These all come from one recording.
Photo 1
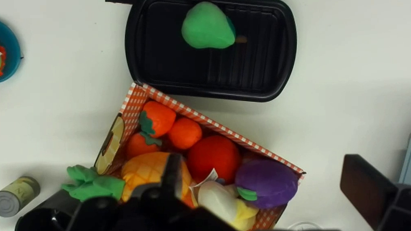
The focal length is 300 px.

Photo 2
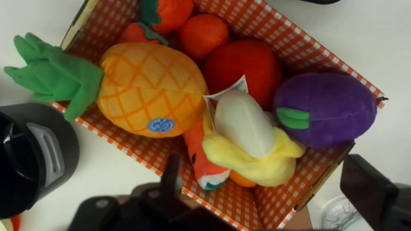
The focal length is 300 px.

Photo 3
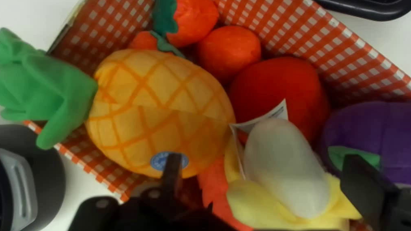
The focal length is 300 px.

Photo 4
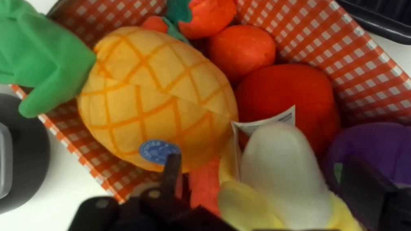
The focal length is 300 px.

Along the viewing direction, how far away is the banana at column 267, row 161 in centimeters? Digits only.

15.1

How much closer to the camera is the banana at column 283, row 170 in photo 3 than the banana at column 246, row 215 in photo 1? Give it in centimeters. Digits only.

24.1

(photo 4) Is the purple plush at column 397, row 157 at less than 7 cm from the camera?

no

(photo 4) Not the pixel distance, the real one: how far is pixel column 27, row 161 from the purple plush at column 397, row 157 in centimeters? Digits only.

25.7

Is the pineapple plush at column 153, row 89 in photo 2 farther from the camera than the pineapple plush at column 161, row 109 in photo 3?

yes

